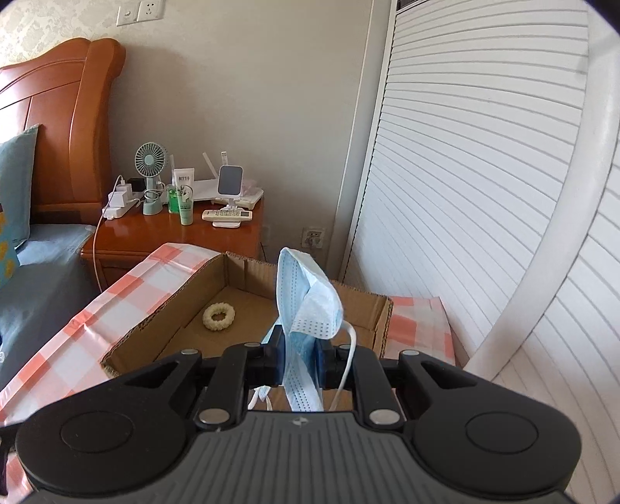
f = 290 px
[request] Need to know if pixel 81,296 is further from the camera than pixel 379,107. (Y/N)
[reply] N
[request] What's the distance from my viewpoint to pixel 202,121, in cm? Just the number.
[reply] 83.4
[request] How much distance separates the camera from pixel 454,187, in cm? Just the number.
[reply] 45.7
[request] Estimate depth: pixel 204,216. In cm, please. Just the number.
[reply] 73.5
[request] Depth of pixel 199,209 from the viewer, in cm? Just the number.
[reply] 81.9
[request] does the camera sit more than 20 cm from pixel 270,266
(Y/N)
[reply] Y
[request] Next, the distance between pixel 379,107 and pixel 454,187. In cm, please. Just the number.
[reply] 48.9
[request] Between pixel 204,216 and pixel 199,209, how far is it, in cm? Just the number.
[reply] 10.3
